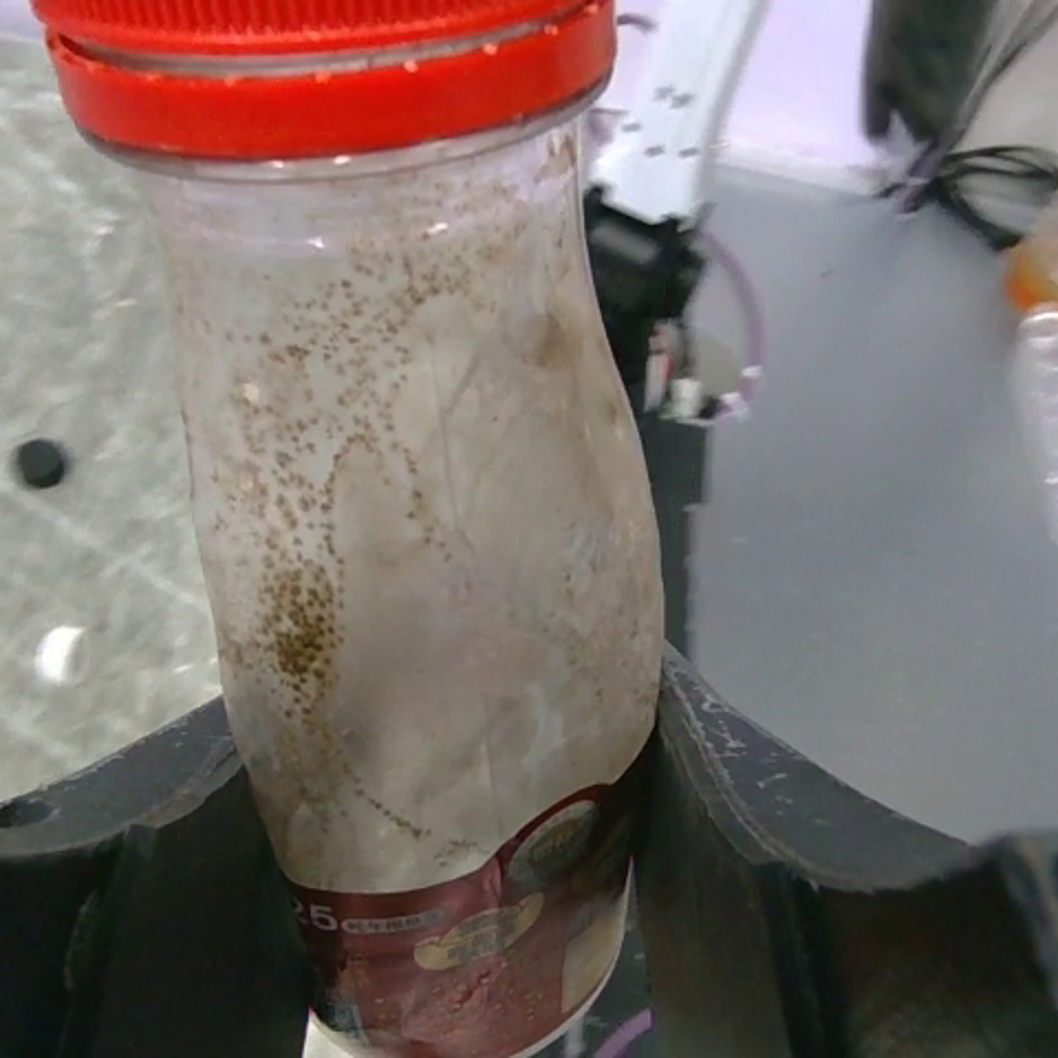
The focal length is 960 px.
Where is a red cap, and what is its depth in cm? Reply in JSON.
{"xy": [199, 78], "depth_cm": 6.1}
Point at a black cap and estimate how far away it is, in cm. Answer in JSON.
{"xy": [36, 457], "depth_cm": 56.4}
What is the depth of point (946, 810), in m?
0.54
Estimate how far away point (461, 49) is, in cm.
6.4
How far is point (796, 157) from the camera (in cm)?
83.8
